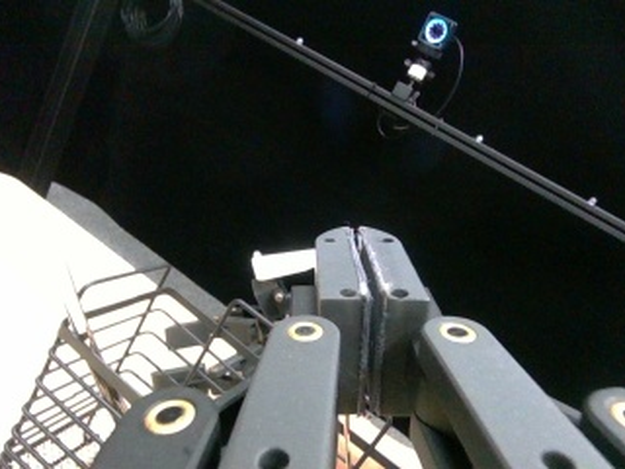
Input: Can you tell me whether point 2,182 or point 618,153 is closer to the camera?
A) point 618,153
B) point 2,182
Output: B) point 2,182
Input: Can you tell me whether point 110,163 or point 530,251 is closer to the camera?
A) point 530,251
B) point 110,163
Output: A) point 530,251
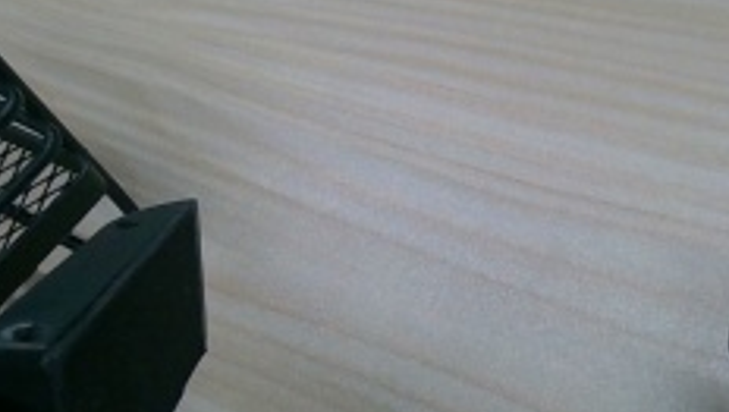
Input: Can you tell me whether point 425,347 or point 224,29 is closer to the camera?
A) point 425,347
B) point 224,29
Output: A) point 425,347
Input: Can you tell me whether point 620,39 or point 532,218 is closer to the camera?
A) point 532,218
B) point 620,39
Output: A) point 532,218
